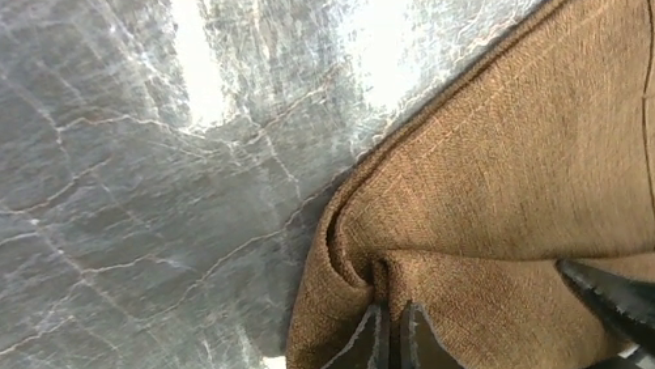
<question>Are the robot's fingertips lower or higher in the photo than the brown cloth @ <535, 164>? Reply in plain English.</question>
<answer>The robot's fingertips are lower in the photo.</answer>
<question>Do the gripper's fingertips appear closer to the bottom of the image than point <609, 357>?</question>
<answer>No.</answer>
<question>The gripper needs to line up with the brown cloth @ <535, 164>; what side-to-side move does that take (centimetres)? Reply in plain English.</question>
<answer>The side offset from the fingertips to the brown cloth @ <535, 164> works out to 4.9 cm right.</answer>
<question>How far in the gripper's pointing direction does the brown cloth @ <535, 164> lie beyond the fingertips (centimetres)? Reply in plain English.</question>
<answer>In the gripper's forward direction, the gap from the tips to the brown cloth @ <535, 164> measures 5.8 cm.</answer>
